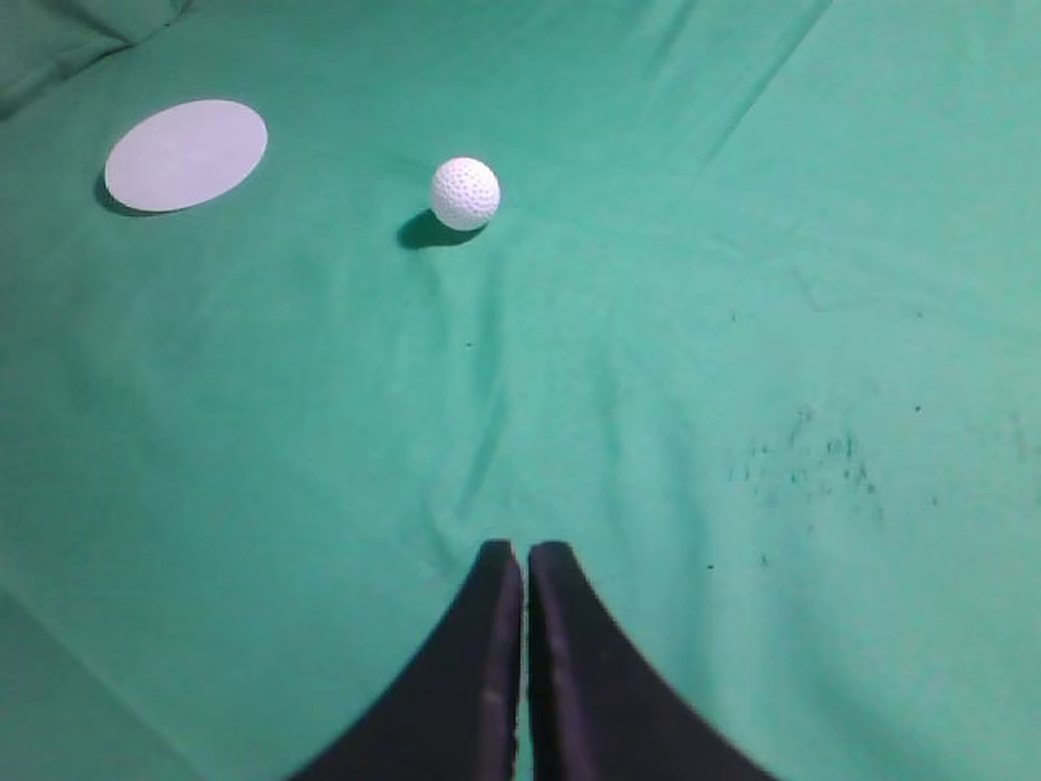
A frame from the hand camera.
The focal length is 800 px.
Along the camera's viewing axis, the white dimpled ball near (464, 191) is 440 mm out.
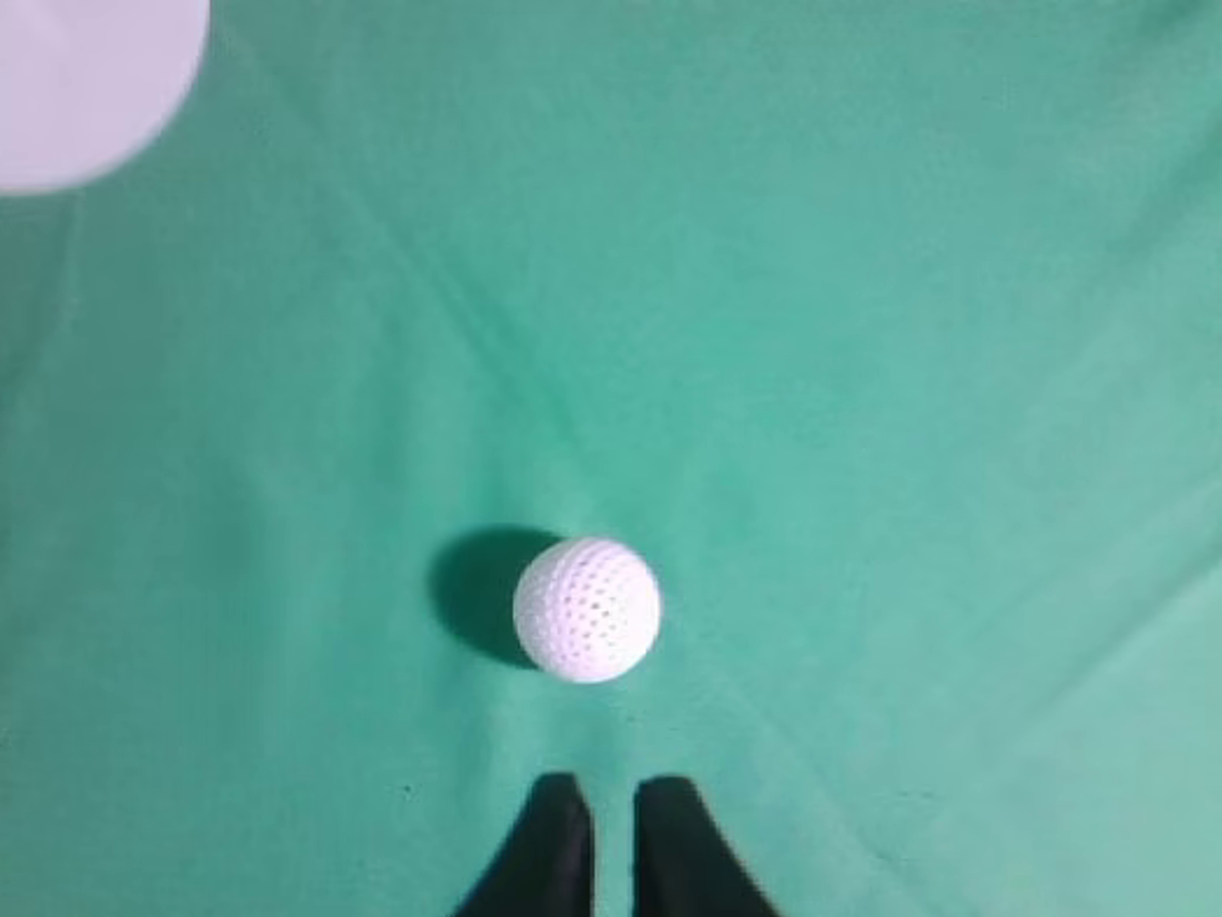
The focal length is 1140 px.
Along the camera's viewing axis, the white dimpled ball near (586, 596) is 305 mm out.
